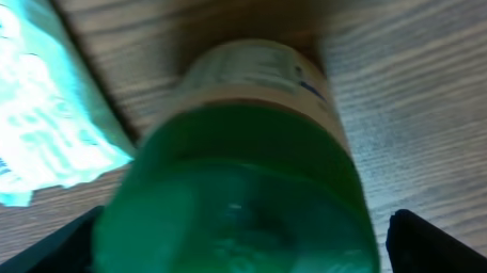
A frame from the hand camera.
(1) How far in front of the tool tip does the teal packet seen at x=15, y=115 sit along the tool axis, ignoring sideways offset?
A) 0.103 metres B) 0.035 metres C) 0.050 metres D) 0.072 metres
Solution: C
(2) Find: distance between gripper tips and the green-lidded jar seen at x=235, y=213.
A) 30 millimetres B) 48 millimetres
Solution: A
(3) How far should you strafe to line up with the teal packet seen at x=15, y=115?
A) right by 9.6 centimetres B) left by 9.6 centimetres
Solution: B
